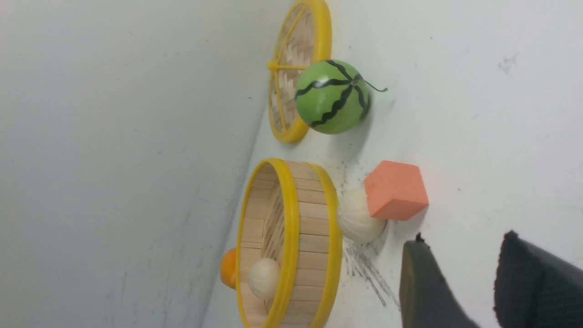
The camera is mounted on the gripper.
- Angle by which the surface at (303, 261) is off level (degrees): 88°
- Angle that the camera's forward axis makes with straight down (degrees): 70°
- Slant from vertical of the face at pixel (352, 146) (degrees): 90°
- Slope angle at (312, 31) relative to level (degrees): 9°
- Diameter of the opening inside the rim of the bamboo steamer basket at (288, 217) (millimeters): 222 mm
